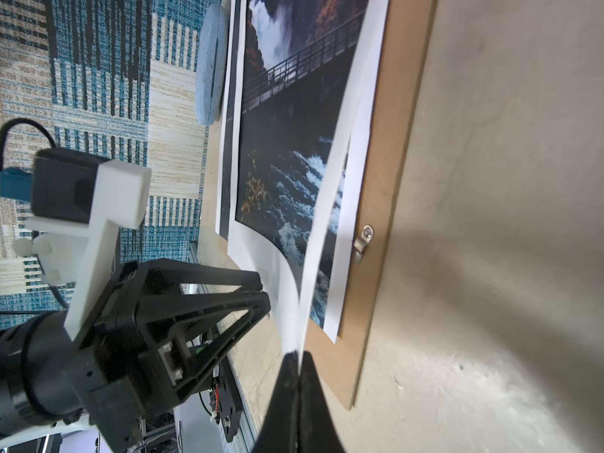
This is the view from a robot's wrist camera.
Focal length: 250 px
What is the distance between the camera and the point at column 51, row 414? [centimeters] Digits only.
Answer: 13.7
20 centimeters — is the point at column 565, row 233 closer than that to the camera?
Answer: Yes.
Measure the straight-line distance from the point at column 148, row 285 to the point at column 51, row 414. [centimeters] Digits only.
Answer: 7.6
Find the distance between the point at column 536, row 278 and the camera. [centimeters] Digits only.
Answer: 8.7
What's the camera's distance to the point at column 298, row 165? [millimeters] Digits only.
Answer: 207
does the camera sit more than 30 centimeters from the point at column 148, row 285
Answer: No.
